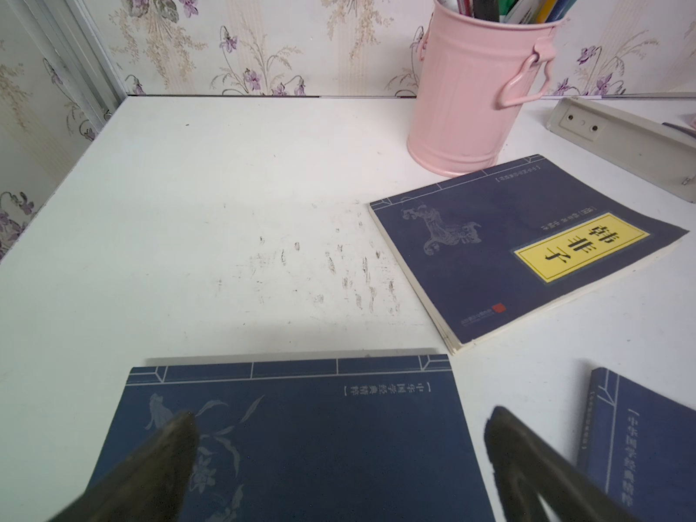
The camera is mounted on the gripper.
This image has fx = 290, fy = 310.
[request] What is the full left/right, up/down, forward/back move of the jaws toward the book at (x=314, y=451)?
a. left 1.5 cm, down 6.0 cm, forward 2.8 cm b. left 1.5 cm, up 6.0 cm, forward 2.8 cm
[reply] a
